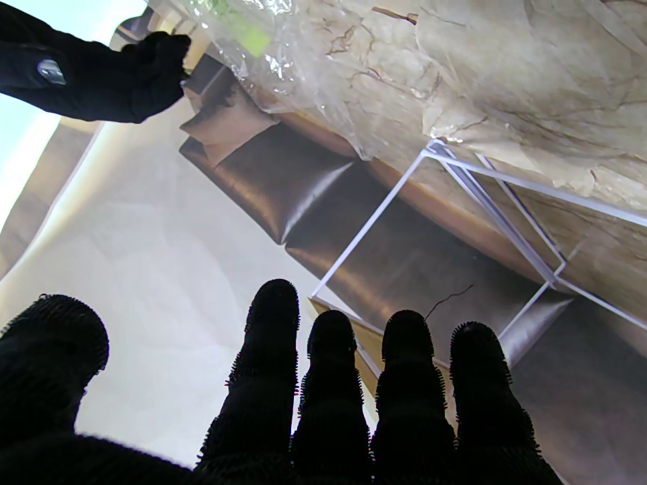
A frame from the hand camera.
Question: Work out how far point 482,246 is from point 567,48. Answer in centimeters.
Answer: 39.8

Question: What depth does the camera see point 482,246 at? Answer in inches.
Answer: 19.9

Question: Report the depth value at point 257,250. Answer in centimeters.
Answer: 66.1

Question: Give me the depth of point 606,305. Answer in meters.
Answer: 0.412

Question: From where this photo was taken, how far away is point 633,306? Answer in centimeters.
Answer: 35.9

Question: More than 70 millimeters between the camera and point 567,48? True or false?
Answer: true

